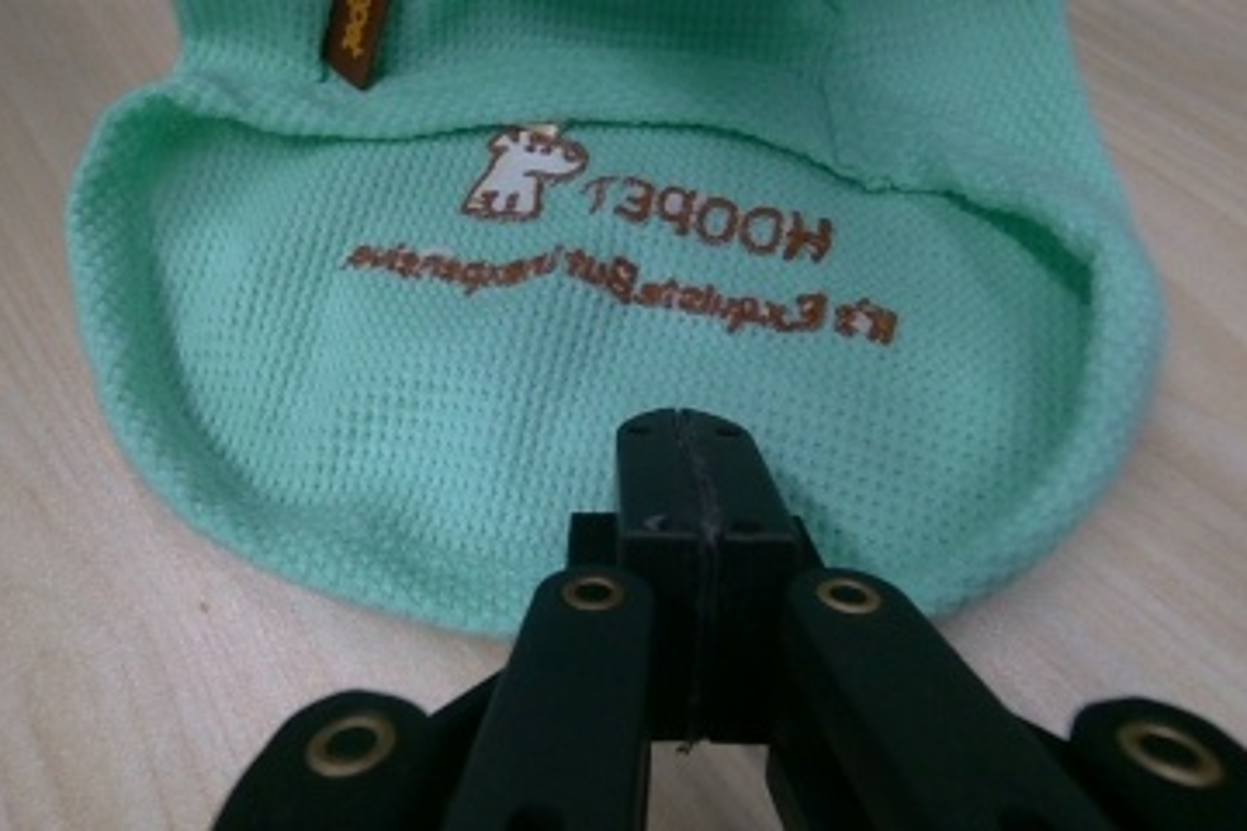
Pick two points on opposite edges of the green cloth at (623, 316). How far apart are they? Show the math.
Actual span ≈ 17.7 cm
Opposite edges: (81, 316), (1158, 316)
Span in the image = 1158 − 81 = 1077 px
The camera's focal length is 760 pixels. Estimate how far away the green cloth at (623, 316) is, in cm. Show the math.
Depth = focal length × actual span / span in the image = 760 × 17.7 / 1077 = 12.5 cm
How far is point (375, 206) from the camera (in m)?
0.136
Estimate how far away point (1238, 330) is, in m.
0.118
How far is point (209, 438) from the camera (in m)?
0.129
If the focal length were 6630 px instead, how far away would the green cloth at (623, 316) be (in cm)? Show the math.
Depth = focal length × actual span / span in the image = 6630 × 17.7 / 1077 = 109.0 cm
